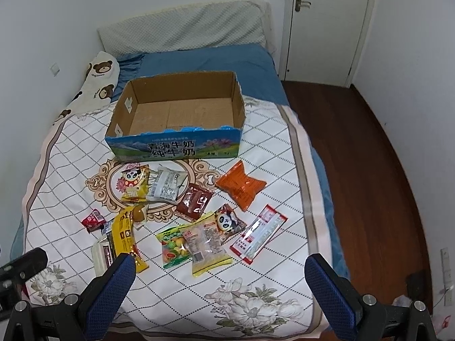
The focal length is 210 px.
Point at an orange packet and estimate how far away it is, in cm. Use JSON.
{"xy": [241, 184], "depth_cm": 53.3}
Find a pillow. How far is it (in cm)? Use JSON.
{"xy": [183, 27], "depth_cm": 143.3}
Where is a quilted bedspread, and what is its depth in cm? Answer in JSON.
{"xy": [272, 276], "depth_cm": 41.2}
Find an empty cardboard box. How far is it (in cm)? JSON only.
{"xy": [181, 111], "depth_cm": 64.6}
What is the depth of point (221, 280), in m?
0.42
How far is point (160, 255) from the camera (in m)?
0.48
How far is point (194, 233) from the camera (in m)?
0.50
